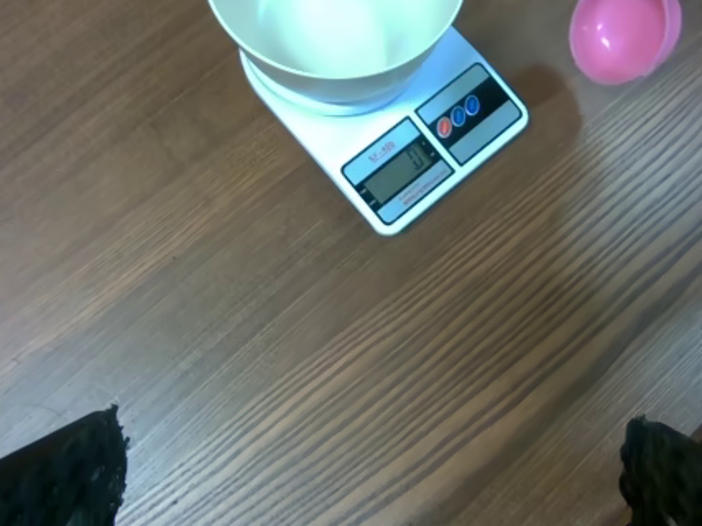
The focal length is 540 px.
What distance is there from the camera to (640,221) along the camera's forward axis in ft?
1.315

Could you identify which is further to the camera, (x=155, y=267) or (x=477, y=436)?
(x=155, y=267)

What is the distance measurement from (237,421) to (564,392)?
234mm

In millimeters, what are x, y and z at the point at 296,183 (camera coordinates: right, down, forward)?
(-41, -61, 410)

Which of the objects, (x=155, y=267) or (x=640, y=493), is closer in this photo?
(x=640, y=493)

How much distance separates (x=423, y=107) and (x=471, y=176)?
64mm

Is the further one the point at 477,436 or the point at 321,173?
the point at 321,173

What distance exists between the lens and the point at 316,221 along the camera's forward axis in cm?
40.5

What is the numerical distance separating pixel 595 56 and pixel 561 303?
0.590 feet

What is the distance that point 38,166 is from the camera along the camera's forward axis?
0.417m

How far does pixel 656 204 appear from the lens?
0.403 meters

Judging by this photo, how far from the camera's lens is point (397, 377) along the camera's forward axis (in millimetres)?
382

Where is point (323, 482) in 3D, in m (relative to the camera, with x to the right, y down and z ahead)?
(-0.019, 0.151, 0.370)

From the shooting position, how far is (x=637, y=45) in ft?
1.136

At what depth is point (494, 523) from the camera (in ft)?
1.192

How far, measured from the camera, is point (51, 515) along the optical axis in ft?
0.264

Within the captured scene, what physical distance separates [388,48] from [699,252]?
0.285 m

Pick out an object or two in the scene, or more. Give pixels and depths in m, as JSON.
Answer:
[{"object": "bowl", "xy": [334, 23], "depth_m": 0.395}]
